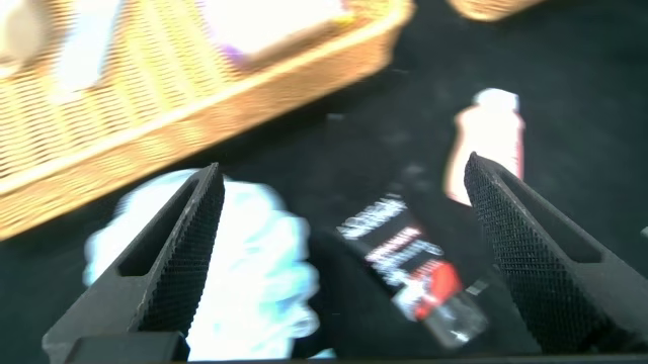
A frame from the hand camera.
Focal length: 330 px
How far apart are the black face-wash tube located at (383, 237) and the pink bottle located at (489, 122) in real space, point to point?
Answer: About 5.7 inches.
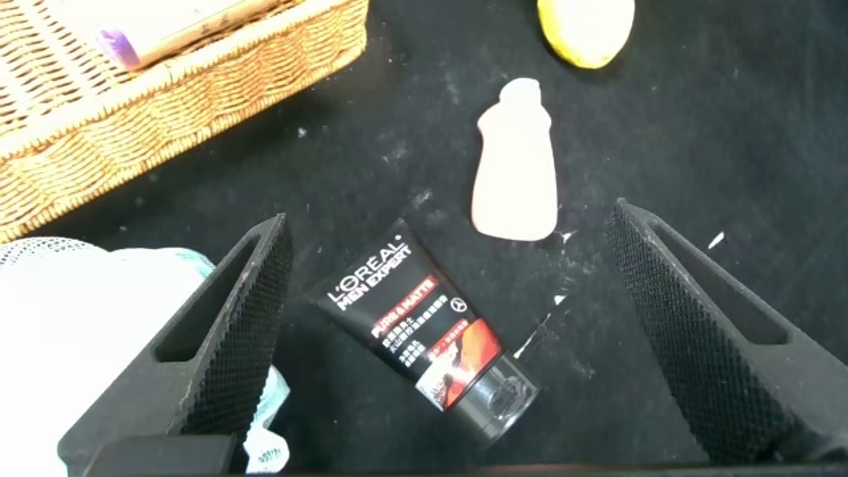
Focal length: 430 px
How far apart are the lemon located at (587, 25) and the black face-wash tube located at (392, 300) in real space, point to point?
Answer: About 9.7 inches.
